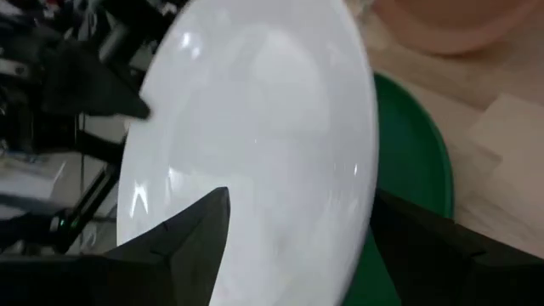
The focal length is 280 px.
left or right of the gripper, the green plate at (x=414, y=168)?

Right.

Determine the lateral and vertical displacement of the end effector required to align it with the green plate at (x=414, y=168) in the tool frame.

9.9 centimeters right and 3.1 centimeters down.

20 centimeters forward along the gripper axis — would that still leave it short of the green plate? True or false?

False.

